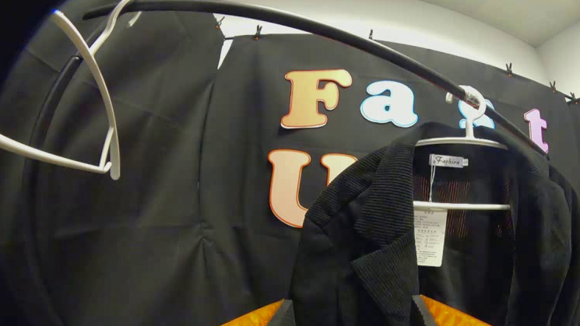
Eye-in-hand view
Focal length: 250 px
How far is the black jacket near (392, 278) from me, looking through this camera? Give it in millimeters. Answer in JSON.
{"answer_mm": 207}
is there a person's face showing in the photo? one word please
no
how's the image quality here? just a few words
a bit soft, with wide-angle distortion
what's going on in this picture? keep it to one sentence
a dark jacket hangs on a white hanger from a black rail, with an empty white hanger to the left and colorful letters on a black backdrop behind.
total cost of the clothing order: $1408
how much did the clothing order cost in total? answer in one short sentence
the clothing order cost $1408.
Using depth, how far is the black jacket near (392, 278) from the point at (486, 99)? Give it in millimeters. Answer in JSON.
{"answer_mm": 1019}
